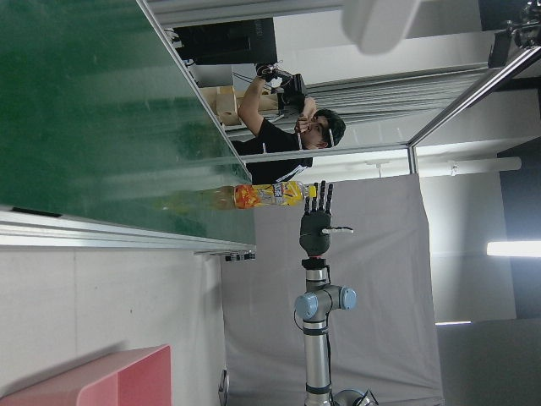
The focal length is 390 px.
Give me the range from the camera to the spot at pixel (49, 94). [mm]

That's 252 mm.

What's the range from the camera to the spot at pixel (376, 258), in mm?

1736 mm from the camera.

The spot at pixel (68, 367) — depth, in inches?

It's about 23.3 in away.

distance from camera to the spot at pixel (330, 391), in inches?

Roughly 49.9 in.

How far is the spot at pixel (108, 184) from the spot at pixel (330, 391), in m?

Roughly 1.177 m.

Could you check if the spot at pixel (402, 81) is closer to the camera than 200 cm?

no

